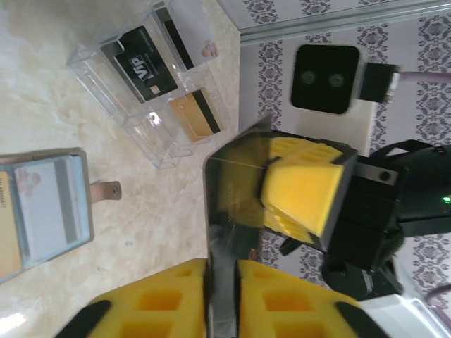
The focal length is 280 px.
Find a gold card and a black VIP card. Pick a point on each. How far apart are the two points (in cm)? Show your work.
Gold card: pixel (197, 116), depth ≈ 40.5 cm
Black VIP card: pixel (141, 63), depth ≈ 31.3 cm
Gap across the image ≈ 7.1 cm
Depth gap = 40.5 - 31.3 = 9.2 cm
Straight-line distance = √(gap across the image² + depth gap²) = √(7.1² + 9.2²) = 11.6 cm
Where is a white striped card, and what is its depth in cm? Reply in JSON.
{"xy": [49, 204], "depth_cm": 26.2}
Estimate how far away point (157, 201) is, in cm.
43.6
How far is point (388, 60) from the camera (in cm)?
69.2
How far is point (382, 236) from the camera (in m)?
0.159
